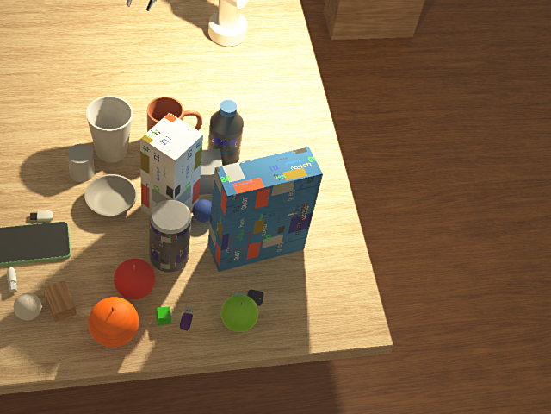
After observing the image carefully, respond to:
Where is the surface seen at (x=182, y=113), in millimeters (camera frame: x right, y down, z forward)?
(-164, -165, 1560)

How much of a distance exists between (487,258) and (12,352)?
1.658 meters

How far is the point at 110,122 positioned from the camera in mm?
1601

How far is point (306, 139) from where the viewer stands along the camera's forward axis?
5.538 ft

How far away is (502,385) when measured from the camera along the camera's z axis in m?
2.401

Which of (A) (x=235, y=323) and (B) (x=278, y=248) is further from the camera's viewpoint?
(B) (x=278, y=248)

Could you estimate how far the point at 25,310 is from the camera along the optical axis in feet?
4.481

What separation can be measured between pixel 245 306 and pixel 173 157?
0.260 m

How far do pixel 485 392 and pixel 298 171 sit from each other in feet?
4.190

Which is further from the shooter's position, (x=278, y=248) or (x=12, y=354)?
(x=278, y=248)

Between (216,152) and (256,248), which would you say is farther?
(216,152)

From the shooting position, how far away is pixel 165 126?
4.635ft

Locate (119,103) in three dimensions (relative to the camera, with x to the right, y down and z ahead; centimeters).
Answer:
(-27.7, -18.3, 156.6)

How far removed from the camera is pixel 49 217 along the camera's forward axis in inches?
59.24

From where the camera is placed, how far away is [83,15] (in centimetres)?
181.8

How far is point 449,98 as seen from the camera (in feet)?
9.940

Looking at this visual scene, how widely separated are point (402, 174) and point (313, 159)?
4.804 ft
